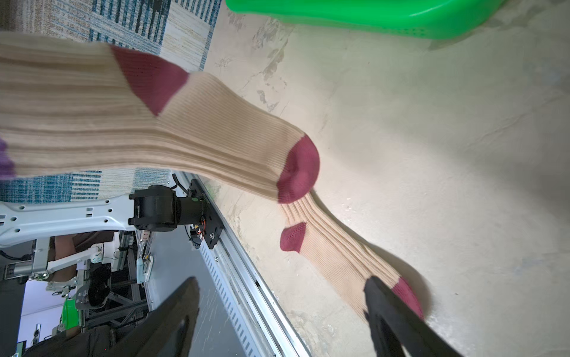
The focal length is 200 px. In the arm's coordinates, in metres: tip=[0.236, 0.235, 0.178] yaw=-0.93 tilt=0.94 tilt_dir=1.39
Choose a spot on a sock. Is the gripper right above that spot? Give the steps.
Sock: at (345, 261)
Where the gripper would land: (390, 248)
Offset right in the picture ≈ -0.052 m
Offset up in the picture ≈ -0.020 m
Picture right, in the arm's axes = (cos(yaw), sin(yaw)) = (cos(-0.93), sin(-0.93)) = (0.598, -0.802)
Picture up, in the arm's axes = (-sin(yaw), cos(yaw)) = (0.802, 0.598)
Move = offset right × picture right + offset up × picture up = -0.052 × (0.598, -0.802) + (-0.020) × (0.802, 0.598) = (-0.047, 0.030) m
Goal = tip + move = (0.236, 0.235) + (-0.047, 0.030) = (0.189, 0.265) m
Length of the move = √((-0.047)² + 0.030²) = 0.056 m
Lined up (within 0.02 m)? 0.056 ≥ 0.02, so no
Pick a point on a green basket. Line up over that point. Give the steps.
Green basket: at (428, 19)
Where the gripper would land: (390, 248)
Offset right in the picture ≈ 0.062 m
Offset up in the picture ≈ 0.150 m
Picture right, in the arm's axes = (cos(yaw), sin(yaw)) = (cos(-0.93), sin(-0.93)) = (0.598, -0.802)
Picture up, in the arm's axes = (-sin(yaw), cos(yaw)) = (0.802, 0.598)
Move = offset right × picture right + offset up × picture up = 0.062 × (0.598, -0.802) + 0.150 × (0.802, 0.598) = (0.157, 0.040) m
Goal = tip + move = (0.236, 0.235) + (0.157, 0.040) = (0.393, 0.275) m
Length of the move = √(0.157² + 0.040²) = 0.162 m
Lined up before the move (within 0.02 m)? 0.162 ≥ 0.02, so no
